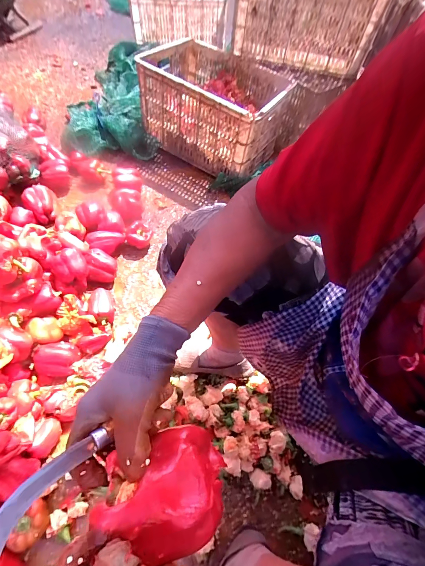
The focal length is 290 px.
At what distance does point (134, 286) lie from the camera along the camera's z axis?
3.026 feet

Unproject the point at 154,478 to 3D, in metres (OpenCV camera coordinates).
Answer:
(-0.053, 0.176, 0.264)

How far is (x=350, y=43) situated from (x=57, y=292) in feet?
4.27

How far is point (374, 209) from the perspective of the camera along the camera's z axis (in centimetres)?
23.1

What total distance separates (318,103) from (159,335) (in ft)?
4.14

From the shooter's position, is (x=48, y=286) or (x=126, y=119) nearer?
(x=48, y=286)

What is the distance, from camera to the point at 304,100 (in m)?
1.14

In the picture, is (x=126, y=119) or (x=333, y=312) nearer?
(x=333, y=312)

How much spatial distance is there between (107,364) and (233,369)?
1.101 ft

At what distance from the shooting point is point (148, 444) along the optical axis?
0.836 ft

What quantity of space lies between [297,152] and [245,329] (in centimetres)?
30.5

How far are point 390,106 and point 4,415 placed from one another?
2.538 feet

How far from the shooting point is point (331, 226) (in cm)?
27.1

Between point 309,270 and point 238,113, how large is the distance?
748 millimetres

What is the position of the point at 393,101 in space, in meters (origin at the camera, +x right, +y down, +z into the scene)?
(0.118, -0.118, 0.190)

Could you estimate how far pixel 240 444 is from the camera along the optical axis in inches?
25.77

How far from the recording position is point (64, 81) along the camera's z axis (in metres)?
1.60

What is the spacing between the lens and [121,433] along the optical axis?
0.806 ft

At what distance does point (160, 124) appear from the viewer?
119.2 cm

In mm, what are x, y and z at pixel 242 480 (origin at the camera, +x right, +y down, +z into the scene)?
(67, 445, 659)

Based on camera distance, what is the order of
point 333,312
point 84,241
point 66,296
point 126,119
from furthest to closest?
point 126,119, point 84,241, point 66,296, point 333,312

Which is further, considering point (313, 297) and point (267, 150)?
point (267, 150)

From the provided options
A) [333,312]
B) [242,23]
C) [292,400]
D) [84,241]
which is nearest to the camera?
[333,312]
